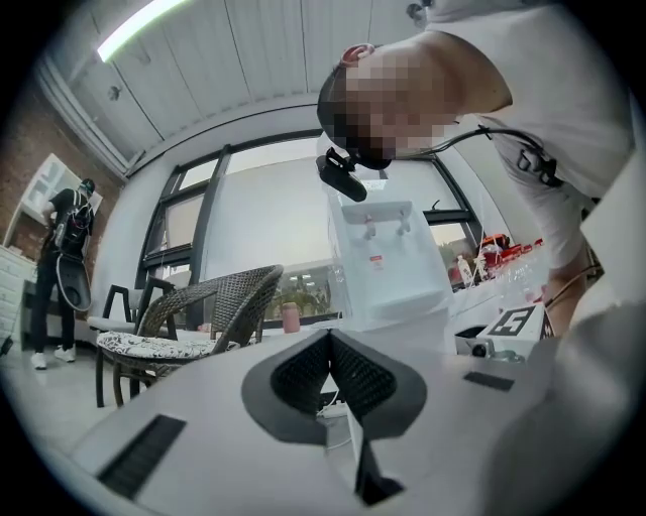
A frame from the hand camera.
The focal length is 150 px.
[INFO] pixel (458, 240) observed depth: 1.2 m
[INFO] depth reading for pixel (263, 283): 0.3 m
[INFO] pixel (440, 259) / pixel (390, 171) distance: 1.3 m
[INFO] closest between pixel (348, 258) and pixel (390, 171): pixel (348, 258)
